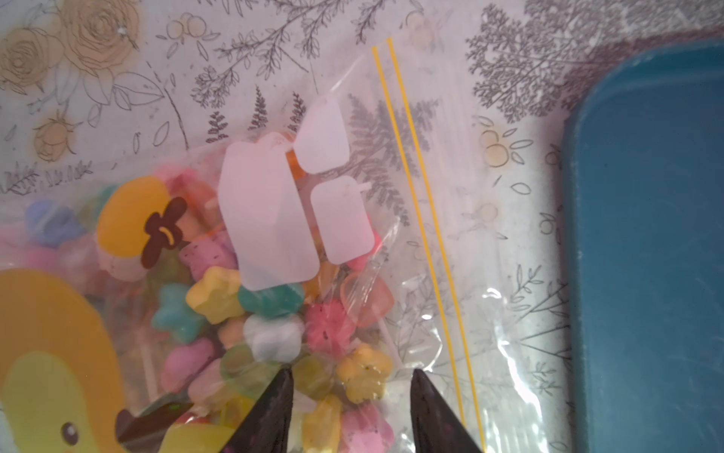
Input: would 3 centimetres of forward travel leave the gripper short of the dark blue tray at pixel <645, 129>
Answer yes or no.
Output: Yes.
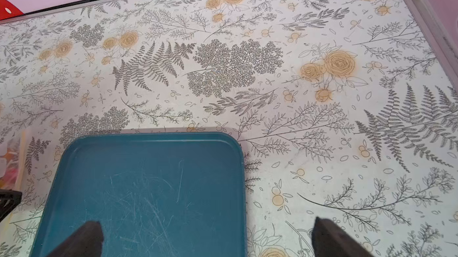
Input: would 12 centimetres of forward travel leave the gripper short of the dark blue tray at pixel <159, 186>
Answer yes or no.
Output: Yes.
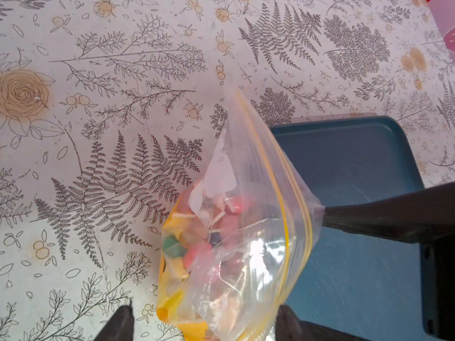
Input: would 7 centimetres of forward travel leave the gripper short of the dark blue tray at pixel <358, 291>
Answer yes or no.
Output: Yes.
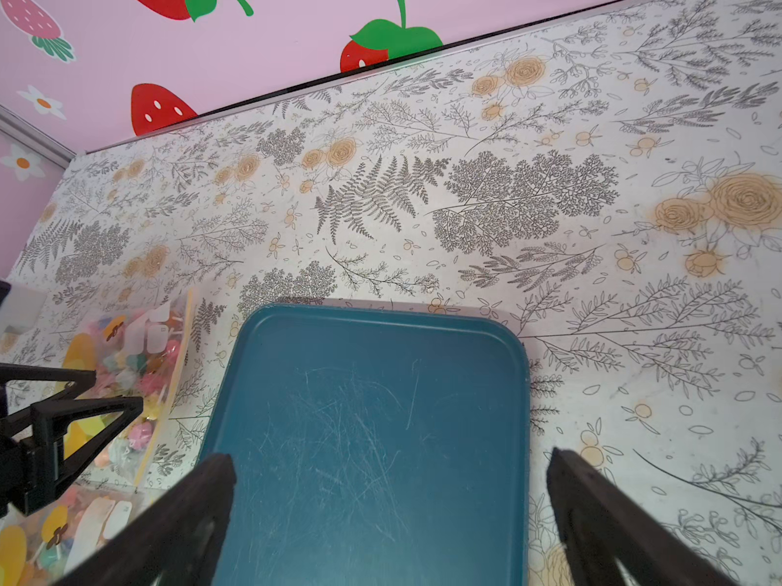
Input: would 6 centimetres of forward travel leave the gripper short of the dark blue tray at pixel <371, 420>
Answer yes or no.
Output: Yes.
